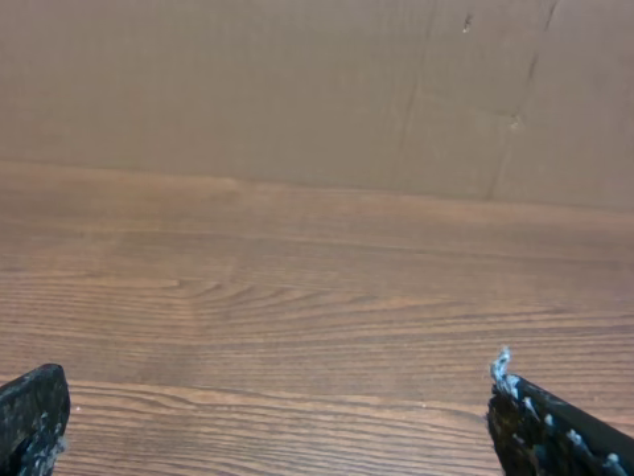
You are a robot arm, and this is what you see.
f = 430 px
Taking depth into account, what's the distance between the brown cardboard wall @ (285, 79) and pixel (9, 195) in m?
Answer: Just about 0.372 m.
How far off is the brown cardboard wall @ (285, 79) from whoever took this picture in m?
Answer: 0.557 m.
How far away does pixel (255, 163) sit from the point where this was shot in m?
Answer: Maybe 0.606 m.
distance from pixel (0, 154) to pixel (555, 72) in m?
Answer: roughly 0.764 m
